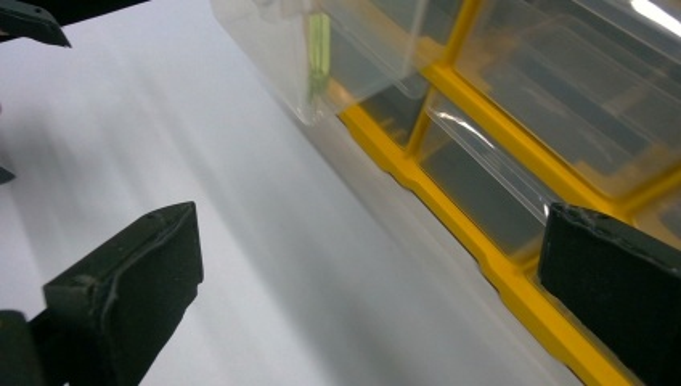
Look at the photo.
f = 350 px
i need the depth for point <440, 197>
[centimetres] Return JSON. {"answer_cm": 28.1}
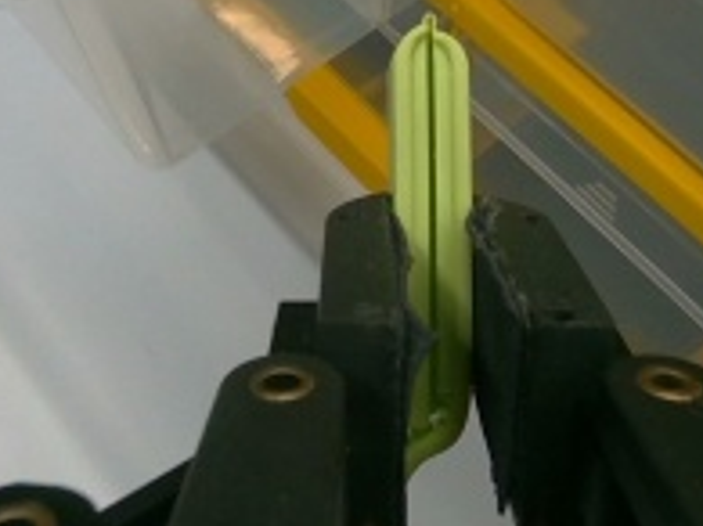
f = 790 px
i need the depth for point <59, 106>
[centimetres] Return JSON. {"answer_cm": 32.0}
